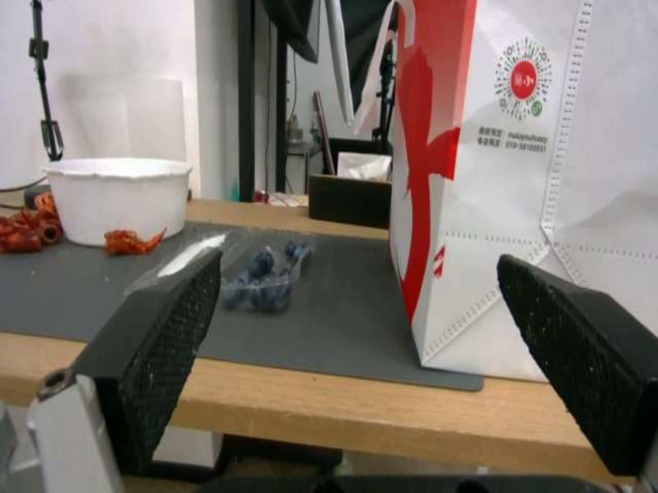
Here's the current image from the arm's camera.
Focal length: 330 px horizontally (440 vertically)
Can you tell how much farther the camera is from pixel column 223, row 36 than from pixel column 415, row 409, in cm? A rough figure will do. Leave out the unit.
73

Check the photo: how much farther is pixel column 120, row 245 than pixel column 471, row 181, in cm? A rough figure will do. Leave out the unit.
24

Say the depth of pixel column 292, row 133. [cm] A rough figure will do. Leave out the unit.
200

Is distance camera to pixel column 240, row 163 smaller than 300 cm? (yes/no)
yes

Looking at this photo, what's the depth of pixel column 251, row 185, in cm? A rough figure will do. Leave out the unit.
106

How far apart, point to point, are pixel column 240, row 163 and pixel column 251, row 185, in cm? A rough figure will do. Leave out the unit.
6

